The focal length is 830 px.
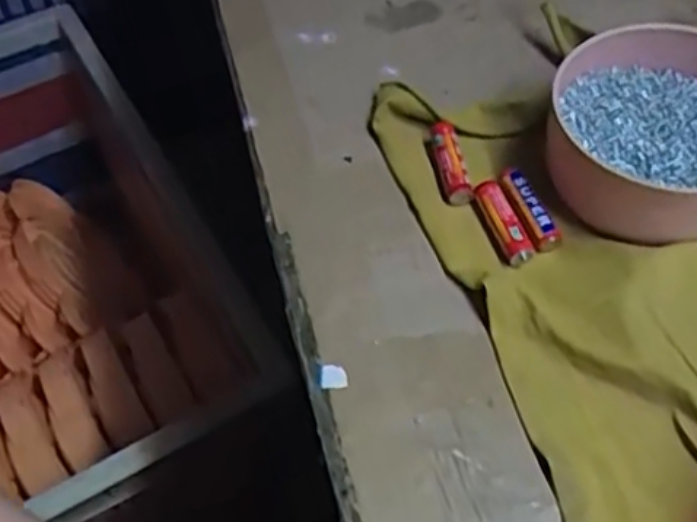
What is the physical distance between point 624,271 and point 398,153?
133mm

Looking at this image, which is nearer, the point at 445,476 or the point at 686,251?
the point at 445,476

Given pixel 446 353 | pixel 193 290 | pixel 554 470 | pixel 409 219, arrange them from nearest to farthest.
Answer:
pixel 554 470 → pixel 446 353 → pixel 409 219 → pixel 193 290

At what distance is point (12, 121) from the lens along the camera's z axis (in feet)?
3.479

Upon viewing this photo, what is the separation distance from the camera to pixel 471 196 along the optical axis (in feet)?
1.401

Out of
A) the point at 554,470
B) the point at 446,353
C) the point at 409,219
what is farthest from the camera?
the point at 409,219

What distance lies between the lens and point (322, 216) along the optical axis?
42.6 centimetres

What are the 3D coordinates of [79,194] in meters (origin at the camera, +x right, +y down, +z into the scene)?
(-0.393, -0.097, 1.202)

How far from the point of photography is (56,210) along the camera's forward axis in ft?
3.716

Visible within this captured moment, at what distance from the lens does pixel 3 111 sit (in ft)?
3.429

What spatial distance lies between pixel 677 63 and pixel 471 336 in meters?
0.187

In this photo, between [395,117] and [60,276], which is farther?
[60,276]

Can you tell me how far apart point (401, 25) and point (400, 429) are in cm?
28.2

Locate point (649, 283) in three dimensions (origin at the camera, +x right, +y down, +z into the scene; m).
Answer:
(0.136, 0.010, 0.376)

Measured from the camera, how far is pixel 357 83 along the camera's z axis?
48.4 centimetres

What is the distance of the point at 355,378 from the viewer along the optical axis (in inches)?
14.81

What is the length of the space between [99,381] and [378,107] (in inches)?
22.15

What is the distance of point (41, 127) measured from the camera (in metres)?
1.086

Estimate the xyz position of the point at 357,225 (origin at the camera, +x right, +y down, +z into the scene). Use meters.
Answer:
(0.005, -0.018, 0.421)

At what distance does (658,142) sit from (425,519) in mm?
223

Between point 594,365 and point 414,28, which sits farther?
point 414,28

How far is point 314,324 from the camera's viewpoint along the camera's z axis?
15.43 inches

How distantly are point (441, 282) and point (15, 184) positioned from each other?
870mm
